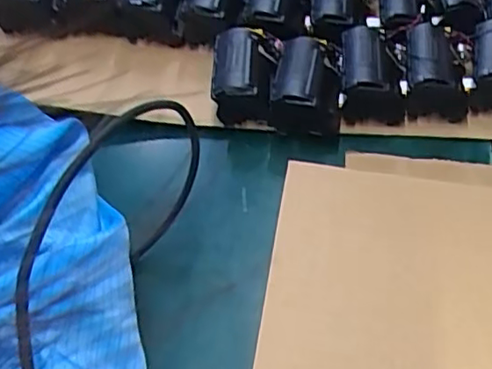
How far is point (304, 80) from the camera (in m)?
0.442
